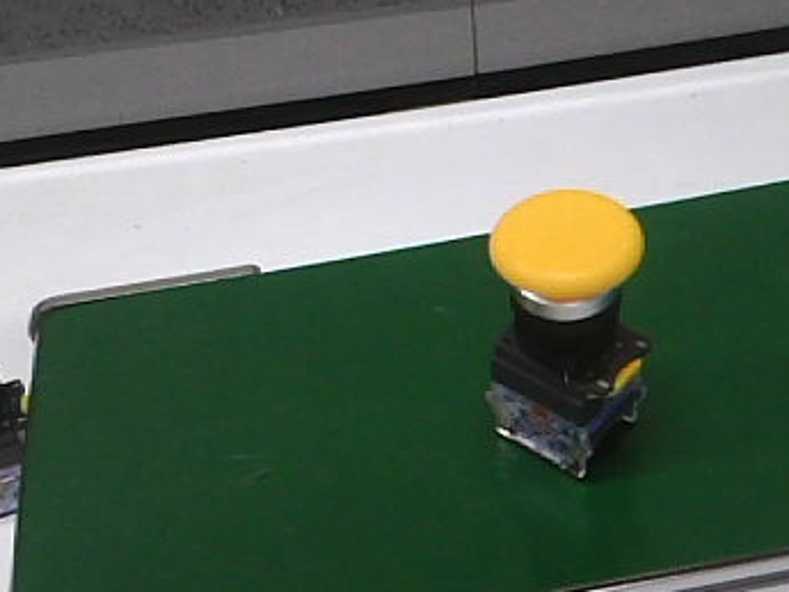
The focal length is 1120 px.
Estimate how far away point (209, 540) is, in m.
0.320
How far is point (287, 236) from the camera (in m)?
0.508
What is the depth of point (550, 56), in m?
0.565
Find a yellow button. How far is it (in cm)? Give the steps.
Location: (570, 245)
Opposite edges: (490, 245), (643, 245)
Size in pixels = 643 - 490 = 153 px
Real size: about 3.6 cm
Distance from the camera = focal length * real size / size in pixels = 1120 * 3.6 / 153 = 26.4 cm
